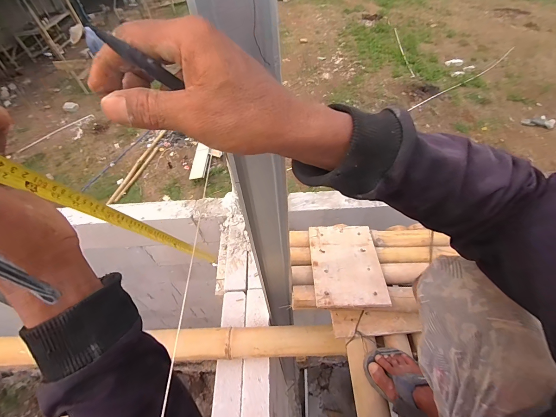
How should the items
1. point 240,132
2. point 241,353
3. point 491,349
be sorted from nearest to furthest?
1. point 240,132
2. point 491,349
3. point 241,353

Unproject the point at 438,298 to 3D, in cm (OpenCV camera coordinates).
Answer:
(18.3, 10.3, 31.6)

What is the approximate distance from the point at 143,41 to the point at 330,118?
4.69 inches

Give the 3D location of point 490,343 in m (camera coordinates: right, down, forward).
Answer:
(0.222, 0.141, 0.288)

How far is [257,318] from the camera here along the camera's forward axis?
871 mm

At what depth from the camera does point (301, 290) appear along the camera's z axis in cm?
69.9

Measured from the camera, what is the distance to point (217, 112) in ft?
0.512

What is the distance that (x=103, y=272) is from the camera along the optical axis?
1342mm

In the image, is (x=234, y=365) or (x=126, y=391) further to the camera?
(x=234, y=365)

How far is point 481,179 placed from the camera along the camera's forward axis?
237 millimetres

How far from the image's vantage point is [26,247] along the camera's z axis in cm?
17.3

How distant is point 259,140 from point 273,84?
34 mm

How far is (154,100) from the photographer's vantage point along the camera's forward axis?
0.161 m

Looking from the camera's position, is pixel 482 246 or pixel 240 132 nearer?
pixel 240 132

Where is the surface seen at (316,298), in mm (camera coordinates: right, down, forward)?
(93, 218, 670)

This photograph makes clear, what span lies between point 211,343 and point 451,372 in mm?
614

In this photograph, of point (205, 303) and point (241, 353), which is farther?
point (205, 303)

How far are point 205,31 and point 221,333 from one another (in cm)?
79.2

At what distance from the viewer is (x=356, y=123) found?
0.187 meters

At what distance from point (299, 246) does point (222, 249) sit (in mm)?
441

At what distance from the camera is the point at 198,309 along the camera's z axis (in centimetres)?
214.2

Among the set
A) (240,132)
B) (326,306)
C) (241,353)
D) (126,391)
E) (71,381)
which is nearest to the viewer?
(240,132)

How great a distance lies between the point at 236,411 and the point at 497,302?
0.714 m
